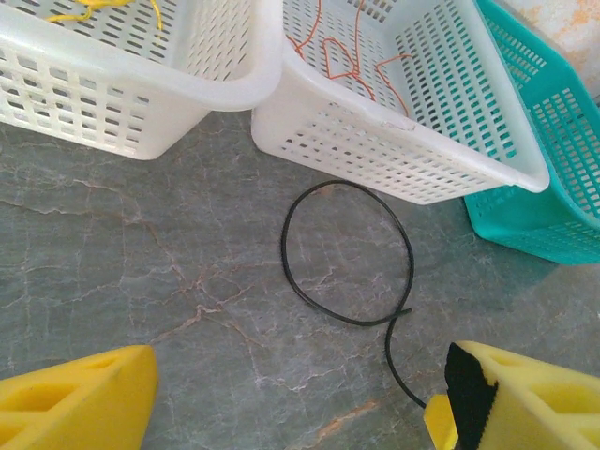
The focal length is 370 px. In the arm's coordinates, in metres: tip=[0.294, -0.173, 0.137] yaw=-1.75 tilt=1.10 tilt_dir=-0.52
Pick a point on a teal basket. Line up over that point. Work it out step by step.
Teal basket: at (553, 225)
Where the gripper would land: (167, 405)
Offset right in the image ~ 0.295 m
Offset up in the image ~ 0.152 m
Image right, in the arm's axes = (cos(yaw), sin(yaw)) = (cos(-1.75), sin(-1.75)) = (-0.178, -0.984)
Image up, in the arm's axes = (-sin(yaw), cos(yaw)) = (0.984, -0.178)
Move = offset right * image right + offset up * image up = 0.295 * (-0.178, -0.984) + 0.152 * (0.984, -0.178) = (0.097, -0.317) m
New position = tip + move = (0.294, -0.173) + (0.097, -0.317) = (0.391, -0.490) m
Length of the move = sqrt(0.097**2 + (-0.317)**2) = 0.332 m
Lined up before moving (within 0.02 m)? 0.332 >= 0.02, so no
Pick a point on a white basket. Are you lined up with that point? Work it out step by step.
White basket: at (124, 112)
Where the gripper would land: (167, 405)
Offset right in the image ~ -0.058 m
Offset up in the image ~ 0.110 m
Image right, in the arm's axes = (cos(yaw), sin(yaw)) = (cos(-1.75), sin(-1.75)) = (-0.178, -0.984)
Image up, in the arm's axes = (-sin(yaw), cos(yaw)) = (0.984, -0.178)
Move = offset right * image right + offset up * image up = -0.058 * (-0.178, -0.984) + 0.110 * (0.984, -0.178) = (0.119, 0.037) m
New position = tip + move = (0.294, -0.173) + (0.119, 0.037) = (0.413, -0.136) m
Length of the move = sqrt(0.119**2 + 0.037**2) = 0.125 m
Lined up (within 0.02 m)? 0.125 >= 0.02, so no
